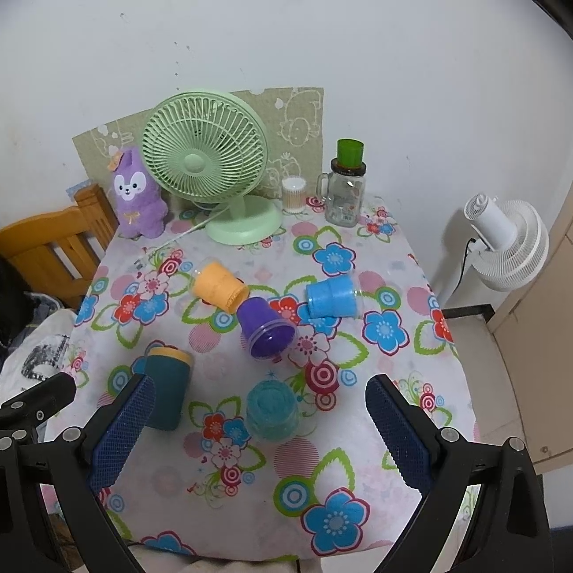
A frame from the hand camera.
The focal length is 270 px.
Which way along the image's horizontal axis does the blue cup seen at (336, 297) need to go to meet the orange cup seen at (213, 283)? Reply with left or right.

Left.

Within the camera frame, is the purple cup seen at (255, 309) situated up or down from the small container seen at (273, 407)?

Up.

If the orange cup seen at (213, 283) were pushed to the small container seen at (273, 407), would it move closer to the viewer or farther from the viewer?

Closer.

Using the wrist camera's axes, express the position of the orange cup seen at (213, 283) relative to the purple cup seen at (255, 309) as left/right, up/down and forward/back distances.

Left: 6.6 centimetres, up: 3.9 centimetres, forward: 3.6 centimetres.

Based on the image, is the purple cup seen at (255, 309) more than 15 centimetres across?

No.

